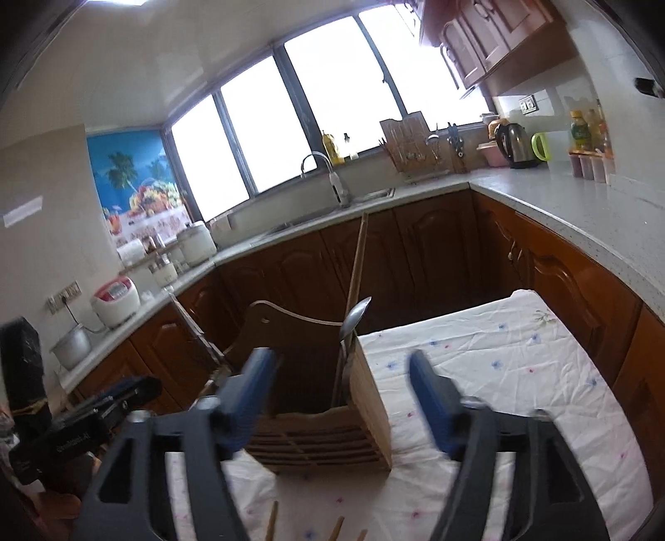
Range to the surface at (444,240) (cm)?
The surface at (444,240) sits about 95cm away.
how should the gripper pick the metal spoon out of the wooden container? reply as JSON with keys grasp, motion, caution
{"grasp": "pinch the exposed upper part of the spoon", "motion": "lift it up along its length until it clears the rim", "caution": "avoid snagging the other utensils or tipping the container"}
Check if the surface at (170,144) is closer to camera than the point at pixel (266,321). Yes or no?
No.
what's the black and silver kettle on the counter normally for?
It's normally used for boiling water.
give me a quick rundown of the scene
It's a kitchen with dark wood cabinets and a light speckled counter running under a row of bright windows. In front is a table with a white patterned cloth, holding a wooden container with a metal spoon and other long utensils in it. The gripper's blue-tipped fingers are in the foreground, and small appliances sit along the counter.
